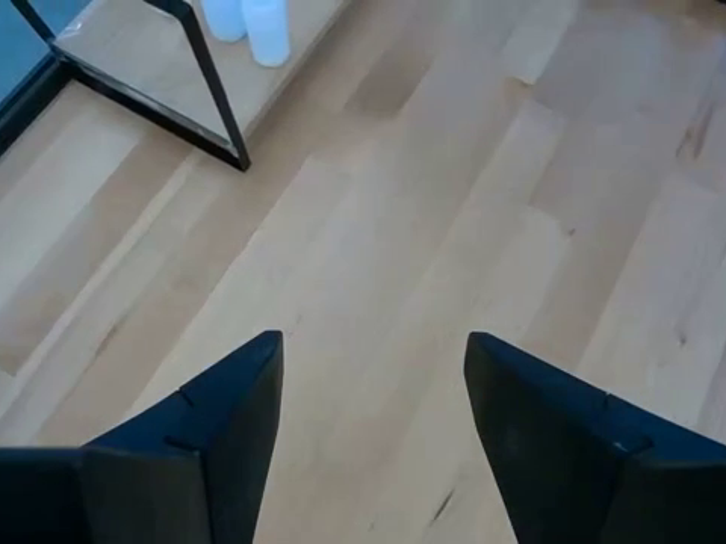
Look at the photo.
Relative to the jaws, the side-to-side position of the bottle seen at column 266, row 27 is 6.0cm to the left.
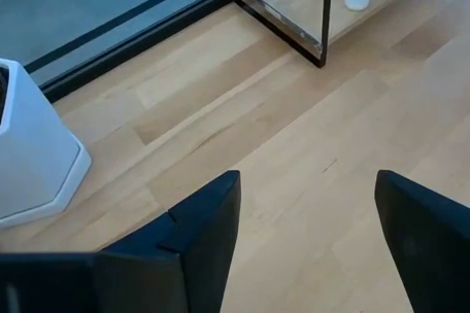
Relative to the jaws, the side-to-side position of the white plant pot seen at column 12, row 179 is 25.5cm to the left.
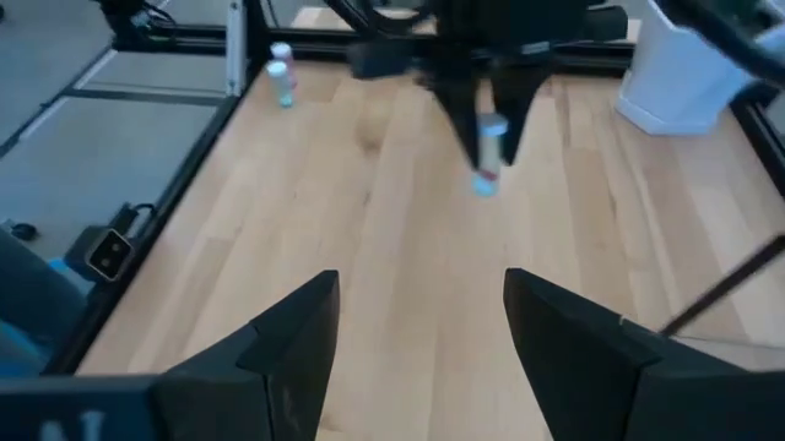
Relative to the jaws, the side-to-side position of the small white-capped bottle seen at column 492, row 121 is 6.1cm to the right.
